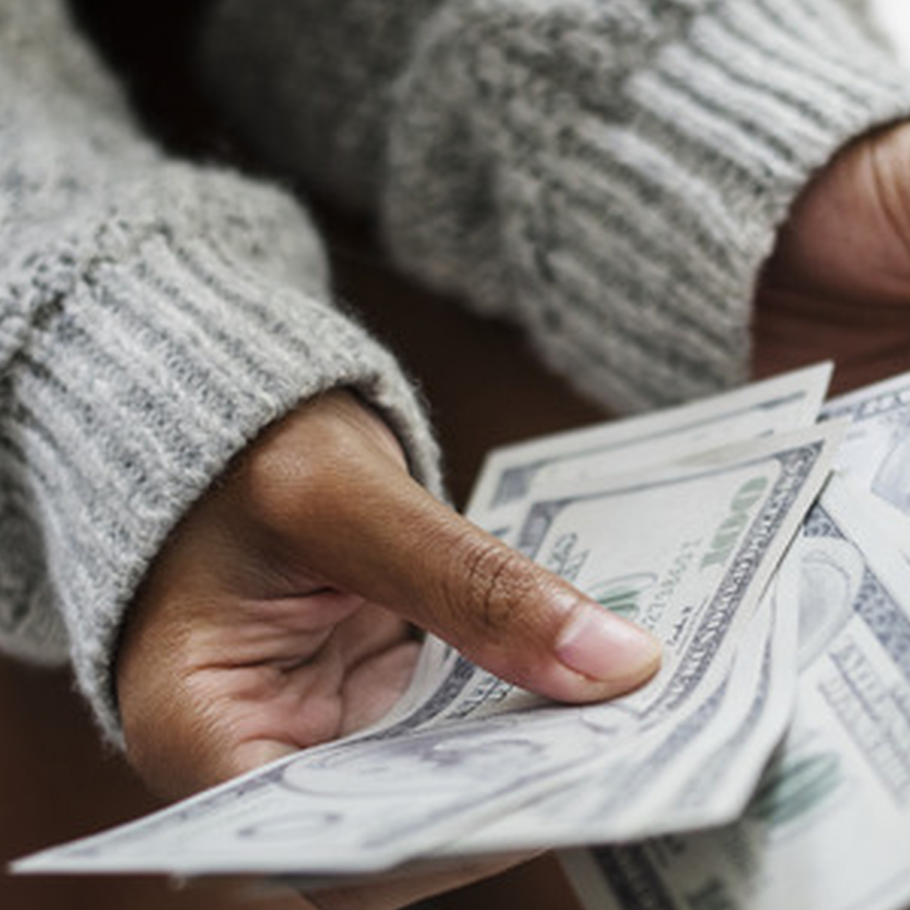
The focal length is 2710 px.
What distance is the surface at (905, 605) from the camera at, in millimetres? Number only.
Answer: 426
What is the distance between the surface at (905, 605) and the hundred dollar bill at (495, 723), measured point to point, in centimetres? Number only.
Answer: 6.7
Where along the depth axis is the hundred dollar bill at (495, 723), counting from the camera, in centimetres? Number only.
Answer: 43.0
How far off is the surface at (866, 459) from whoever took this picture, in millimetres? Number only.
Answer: 452
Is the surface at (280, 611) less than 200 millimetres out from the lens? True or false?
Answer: False
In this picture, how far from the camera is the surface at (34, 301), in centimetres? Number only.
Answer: 46.3
